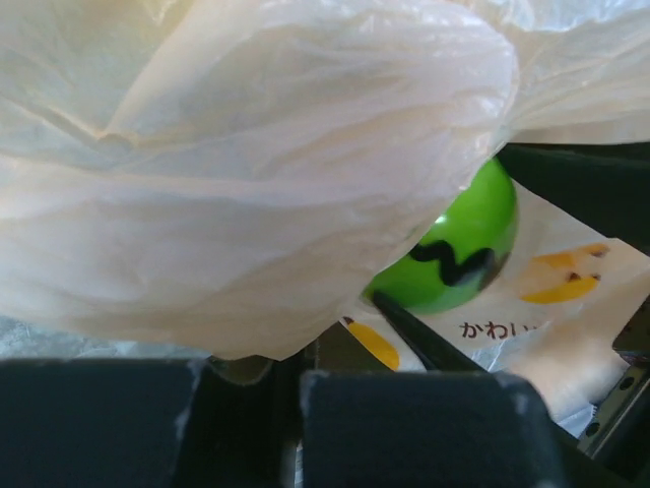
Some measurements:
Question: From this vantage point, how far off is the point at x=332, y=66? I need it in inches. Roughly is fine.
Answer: About 6 in

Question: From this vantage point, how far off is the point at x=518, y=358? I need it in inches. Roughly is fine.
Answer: About 8 in

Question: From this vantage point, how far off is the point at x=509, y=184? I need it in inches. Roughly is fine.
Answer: About 6 in

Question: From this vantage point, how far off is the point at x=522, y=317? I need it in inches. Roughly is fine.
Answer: About 8 in

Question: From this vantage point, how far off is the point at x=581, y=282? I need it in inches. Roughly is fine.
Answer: About 9 in

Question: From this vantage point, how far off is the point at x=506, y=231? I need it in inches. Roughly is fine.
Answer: About 6 in

